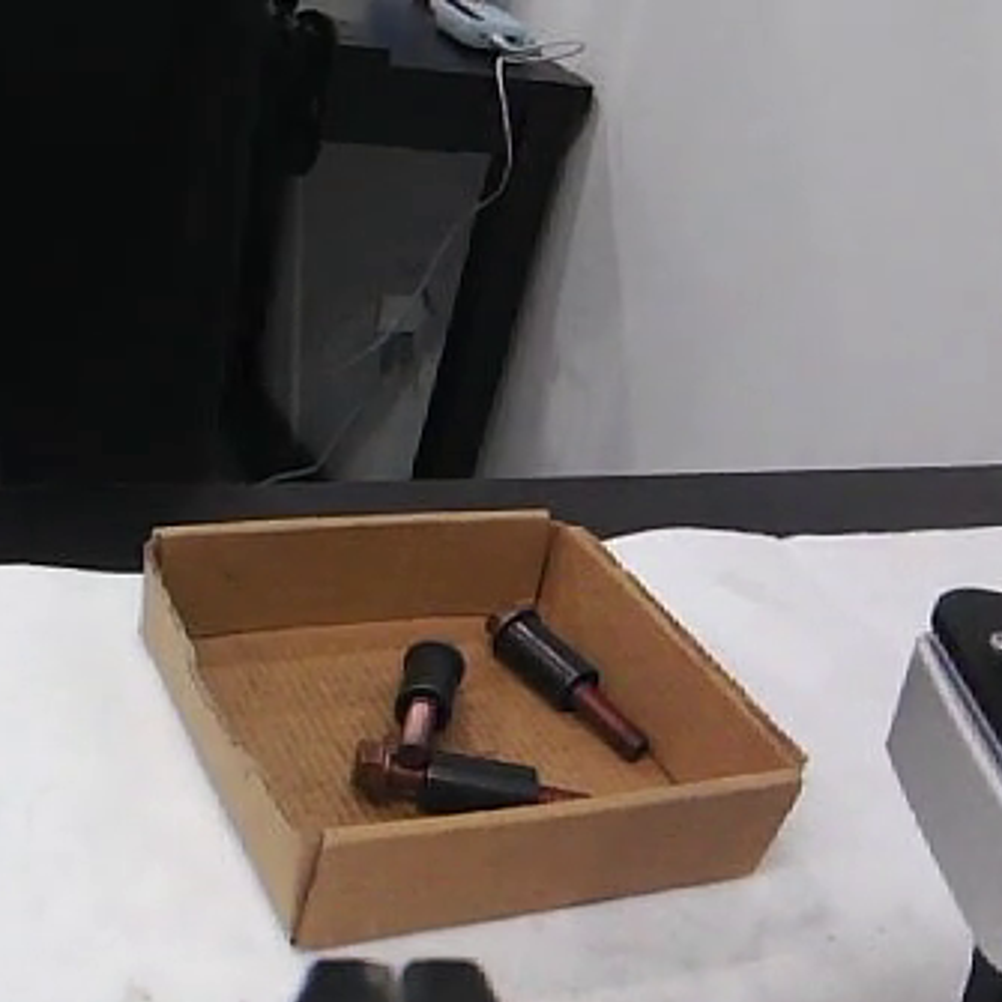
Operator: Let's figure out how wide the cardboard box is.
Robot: 169 mm.
